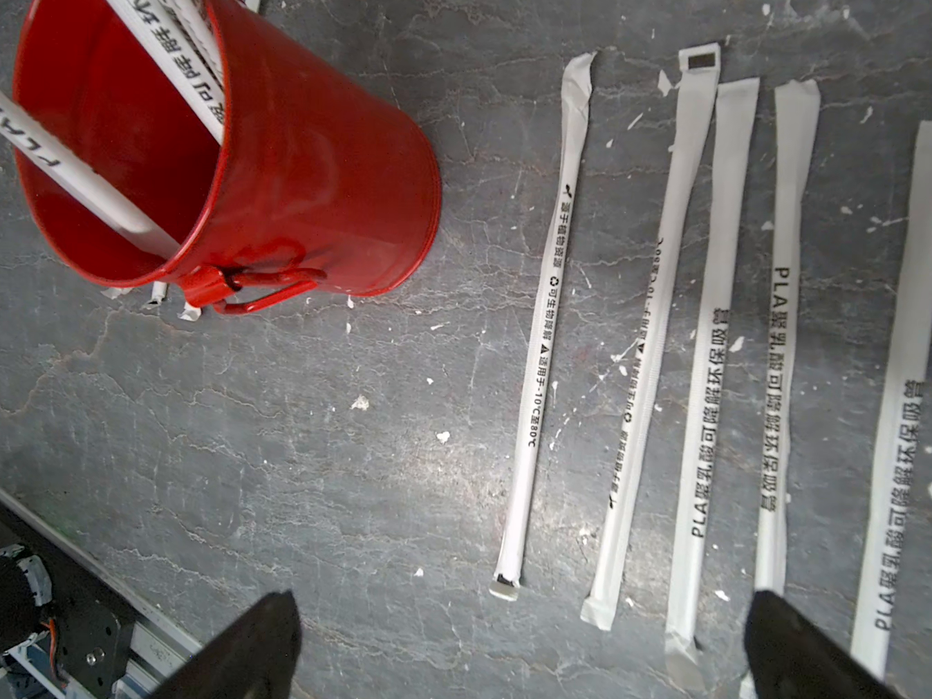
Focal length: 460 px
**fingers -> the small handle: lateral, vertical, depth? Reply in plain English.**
8.7 cm to the left, 3.1 cm up and 10.4 cm forward, gripper frame.

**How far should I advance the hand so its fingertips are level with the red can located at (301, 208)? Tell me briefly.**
About 9.2 cm.

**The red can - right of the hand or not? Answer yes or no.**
no

